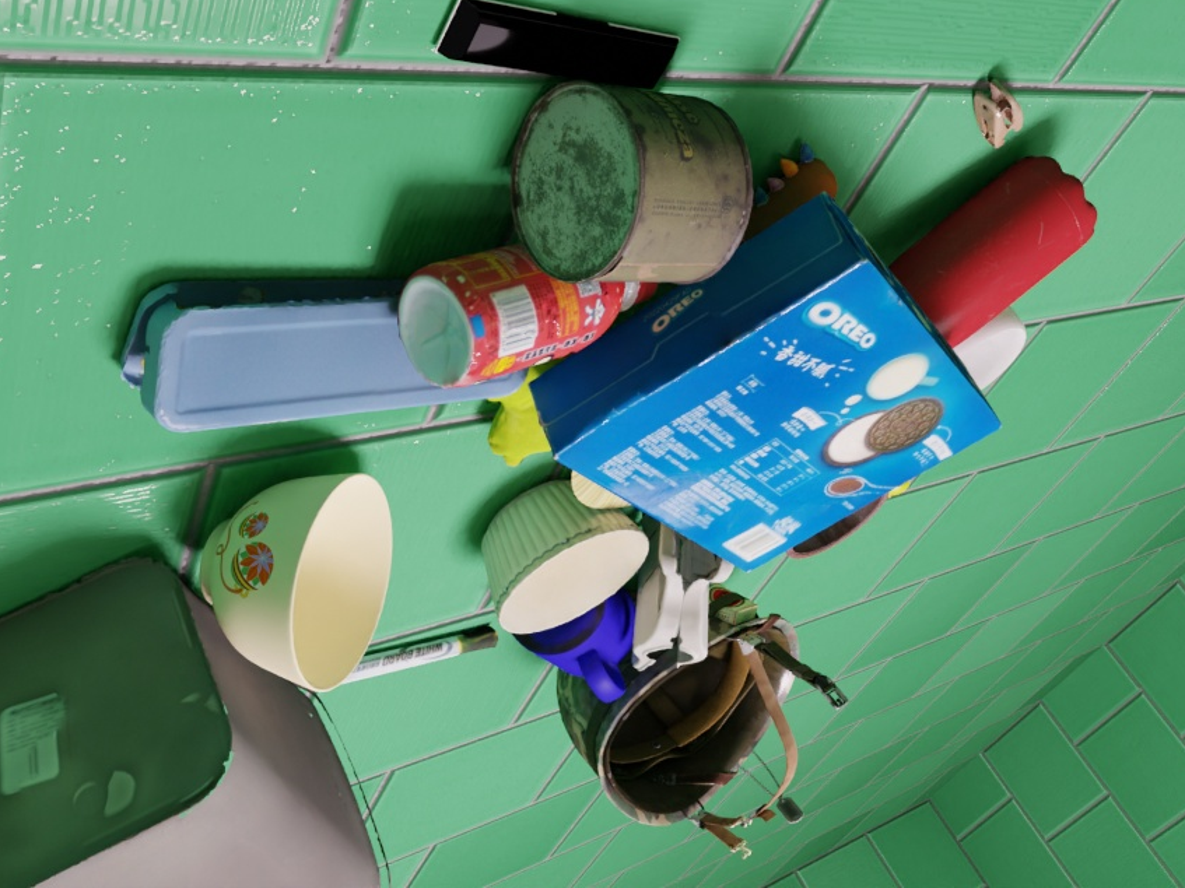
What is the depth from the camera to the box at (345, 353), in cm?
62.8
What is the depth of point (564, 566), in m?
0.856
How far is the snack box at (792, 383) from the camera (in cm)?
74.8
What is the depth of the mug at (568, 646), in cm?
96.6
